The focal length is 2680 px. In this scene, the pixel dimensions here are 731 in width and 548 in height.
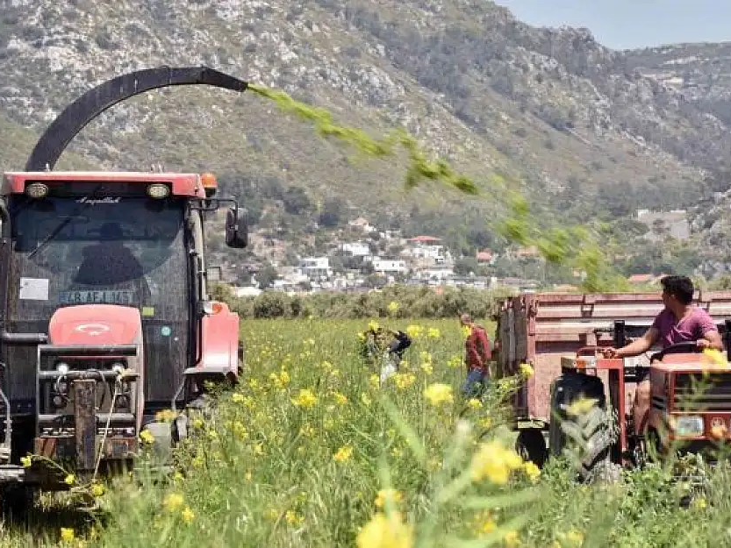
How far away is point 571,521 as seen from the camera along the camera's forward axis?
26.6ft

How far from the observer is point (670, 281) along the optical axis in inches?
681

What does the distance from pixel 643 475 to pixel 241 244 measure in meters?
7.27

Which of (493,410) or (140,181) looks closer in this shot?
(493,410)

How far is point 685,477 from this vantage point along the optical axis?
13709mm

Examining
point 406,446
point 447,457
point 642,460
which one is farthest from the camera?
point 642,460

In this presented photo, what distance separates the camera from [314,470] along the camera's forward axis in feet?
38.7

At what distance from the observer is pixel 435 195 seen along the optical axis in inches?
551

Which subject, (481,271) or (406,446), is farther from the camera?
(481,271)

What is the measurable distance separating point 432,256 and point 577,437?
41.8 ft

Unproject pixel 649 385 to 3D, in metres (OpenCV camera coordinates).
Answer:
(1.83, 0.72, 17.23)

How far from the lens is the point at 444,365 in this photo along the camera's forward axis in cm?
2863

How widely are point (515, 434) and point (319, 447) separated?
2079mm

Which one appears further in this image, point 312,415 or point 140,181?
point 140,181

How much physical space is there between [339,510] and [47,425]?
6366 millimetres

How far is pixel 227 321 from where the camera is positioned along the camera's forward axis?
20.1 meters

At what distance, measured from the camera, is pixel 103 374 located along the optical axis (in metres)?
17.4

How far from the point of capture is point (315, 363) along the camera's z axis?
28372mm

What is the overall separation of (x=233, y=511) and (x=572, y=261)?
446 centimetres

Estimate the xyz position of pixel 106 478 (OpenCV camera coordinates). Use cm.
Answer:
(-158, 125, 1633)

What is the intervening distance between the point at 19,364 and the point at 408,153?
5.46 metres

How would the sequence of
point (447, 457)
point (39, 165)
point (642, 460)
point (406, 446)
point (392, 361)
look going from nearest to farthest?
1. point (447, 457)
2. point (406, 446)
3. point (642, 460)
4. point (392, 361)
5. point (39, 165)

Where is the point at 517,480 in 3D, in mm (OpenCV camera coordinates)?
(718, 975, 12686)
